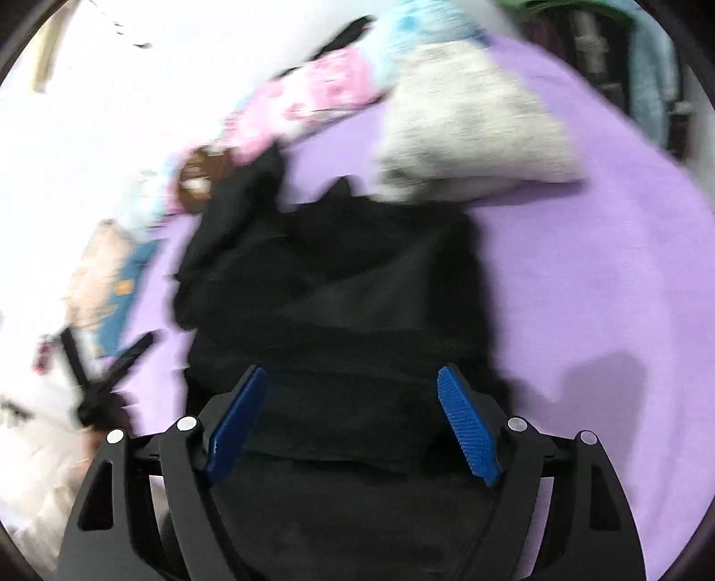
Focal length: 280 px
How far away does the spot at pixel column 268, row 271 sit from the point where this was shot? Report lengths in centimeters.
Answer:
44.3
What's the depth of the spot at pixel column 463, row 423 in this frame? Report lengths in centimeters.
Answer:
8.6
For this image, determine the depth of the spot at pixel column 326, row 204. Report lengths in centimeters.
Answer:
36.3
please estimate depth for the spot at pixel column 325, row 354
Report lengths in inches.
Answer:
12.3
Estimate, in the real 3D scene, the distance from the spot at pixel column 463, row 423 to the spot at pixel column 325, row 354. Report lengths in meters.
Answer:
0.237
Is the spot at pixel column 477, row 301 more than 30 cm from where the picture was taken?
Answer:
No
